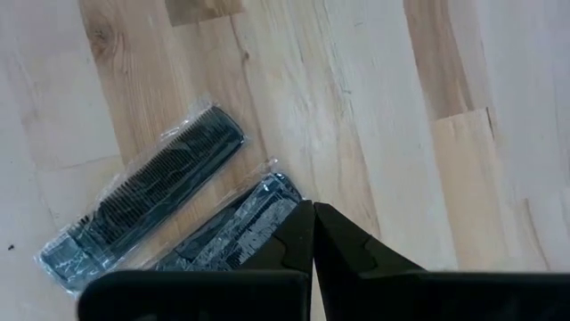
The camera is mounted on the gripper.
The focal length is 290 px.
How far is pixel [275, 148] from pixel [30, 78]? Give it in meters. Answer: I get 0.133 meters.
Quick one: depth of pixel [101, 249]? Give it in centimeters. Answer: Roughly 15.6 centimeters from the viewpoint.
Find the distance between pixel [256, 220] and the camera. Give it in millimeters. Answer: 162 millimeters, roughly.
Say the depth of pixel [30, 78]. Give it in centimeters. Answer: Maybe 14.9 centimeters.
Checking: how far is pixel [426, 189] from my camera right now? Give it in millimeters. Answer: 174 millimeters from the camera.
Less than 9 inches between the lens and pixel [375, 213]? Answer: Yep.
